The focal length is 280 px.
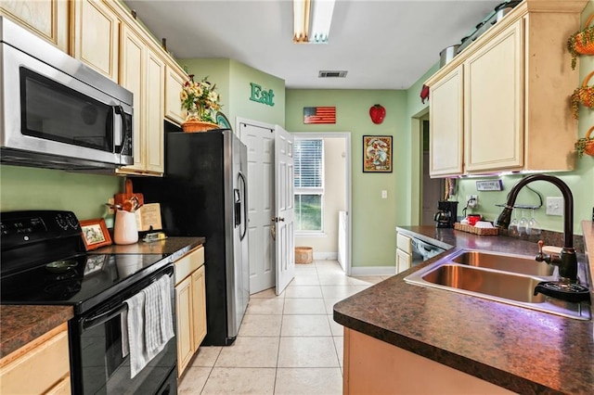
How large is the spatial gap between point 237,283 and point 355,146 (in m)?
2.72

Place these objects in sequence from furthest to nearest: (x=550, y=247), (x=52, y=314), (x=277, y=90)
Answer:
(x=277, y=90) → (x=550, y=247) → (x=52, y=314)

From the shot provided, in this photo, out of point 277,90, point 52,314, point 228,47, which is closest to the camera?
point 52,314

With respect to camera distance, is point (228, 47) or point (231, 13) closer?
point (231, 13)

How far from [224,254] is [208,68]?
2181 mm

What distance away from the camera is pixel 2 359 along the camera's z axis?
70cm

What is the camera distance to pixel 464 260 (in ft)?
5.25

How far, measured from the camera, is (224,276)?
7.38 feet

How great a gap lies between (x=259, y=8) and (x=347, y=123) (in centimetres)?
221

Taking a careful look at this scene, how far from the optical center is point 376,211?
4207 millimetres

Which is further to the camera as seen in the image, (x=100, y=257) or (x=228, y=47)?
(x=228, y=47)

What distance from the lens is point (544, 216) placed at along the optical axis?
1858 millimetres

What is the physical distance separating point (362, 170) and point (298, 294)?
2.02m

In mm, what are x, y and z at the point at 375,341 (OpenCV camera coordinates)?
(217, 399, 770)

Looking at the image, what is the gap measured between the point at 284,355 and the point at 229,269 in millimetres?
786

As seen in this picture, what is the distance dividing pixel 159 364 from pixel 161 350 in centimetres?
6

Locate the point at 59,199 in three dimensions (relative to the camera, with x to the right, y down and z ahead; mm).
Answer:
(-1373, 13, 1611)

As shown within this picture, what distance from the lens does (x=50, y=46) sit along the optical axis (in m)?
1.09

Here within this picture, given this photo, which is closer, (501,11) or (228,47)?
(501,11)

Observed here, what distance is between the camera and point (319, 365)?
6.63 ft

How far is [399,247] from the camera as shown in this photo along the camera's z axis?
2.77 metres

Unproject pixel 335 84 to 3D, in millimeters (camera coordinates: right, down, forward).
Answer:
(550, -1611, 3977)

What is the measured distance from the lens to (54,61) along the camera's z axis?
111cm
